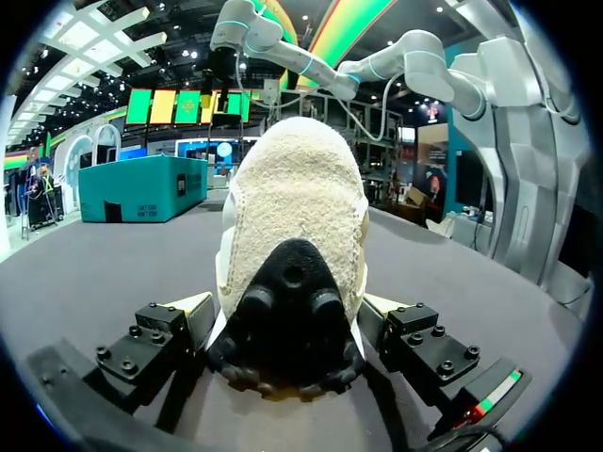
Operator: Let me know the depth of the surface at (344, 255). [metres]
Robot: 0.060 metres
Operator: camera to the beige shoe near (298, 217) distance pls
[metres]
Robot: 0.062 metres
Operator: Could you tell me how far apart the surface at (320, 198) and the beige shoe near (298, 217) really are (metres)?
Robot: 0.009 metres
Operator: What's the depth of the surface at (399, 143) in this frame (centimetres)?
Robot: 242.5 centimetres
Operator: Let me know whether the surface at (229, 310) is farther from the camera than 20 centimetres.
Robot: no
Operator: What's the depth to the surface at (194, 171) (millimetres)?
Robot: 527 millimetres
